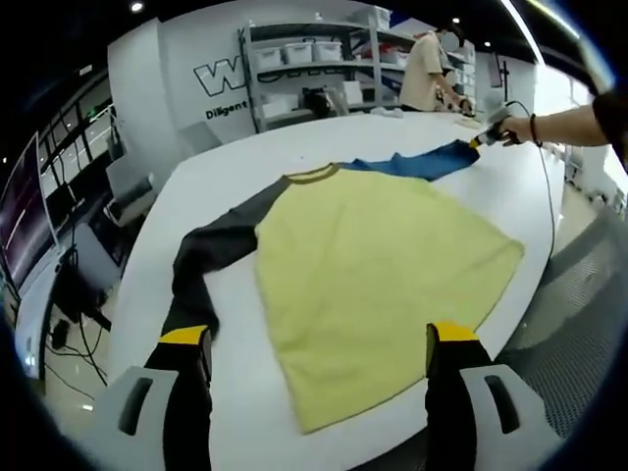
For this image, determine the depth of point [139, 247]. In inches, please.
13.3 inches
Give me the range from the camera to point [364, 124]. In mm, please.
880 millimetres
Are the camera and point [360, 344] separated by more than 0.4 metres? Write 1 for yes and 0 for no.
0
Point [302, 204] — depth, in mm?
360 millimetres
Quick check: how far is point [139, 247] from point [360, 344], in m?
0.476 metres
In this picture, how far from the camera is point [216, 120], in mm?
2055 millimetres
